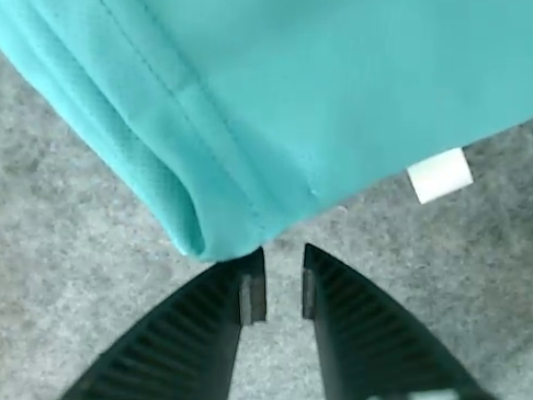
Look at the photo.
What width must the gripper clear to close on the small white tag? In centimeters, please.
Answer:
Around 1.5cm across.
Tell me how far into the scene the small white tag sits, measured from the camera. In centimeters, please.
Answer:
About 12.8cm from the camera.
